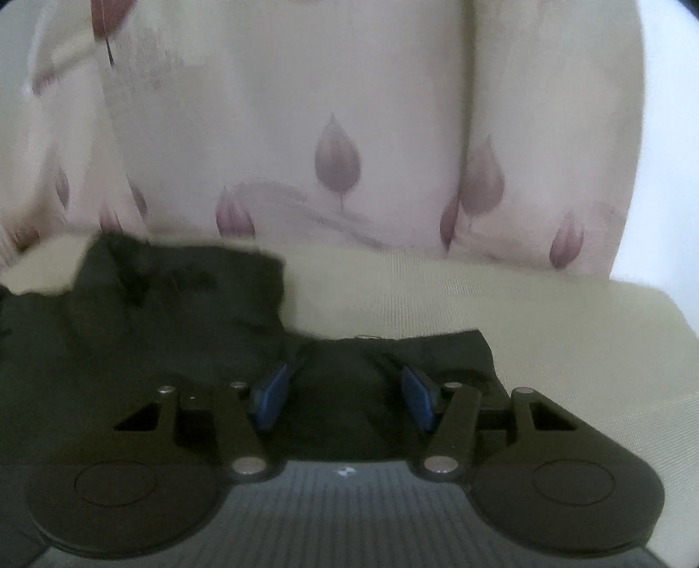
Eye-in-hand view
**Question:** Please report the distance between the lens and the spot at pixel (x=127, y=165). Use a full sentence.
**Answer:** The distance from the camera to the spot at pixel (x=127, y=165) is 342mm.

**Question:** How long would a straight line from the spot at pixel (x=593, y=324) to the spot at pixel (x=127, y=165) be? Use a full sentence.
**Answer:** A string stretched from the spot at pixel (x=593, y=324) to the spot at pixel (x=127, y=165) would measure 608mm.

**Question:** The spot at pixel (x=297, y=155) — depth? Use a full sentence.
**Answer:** The spot at pixel (x=297, y=155) lies at roughly 343mm from the camera.

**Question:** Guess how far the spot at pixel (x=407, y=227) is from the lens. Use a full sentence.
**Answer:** The camera sees the spot at pixel (x=407, y=227) at a depth of 381mm.

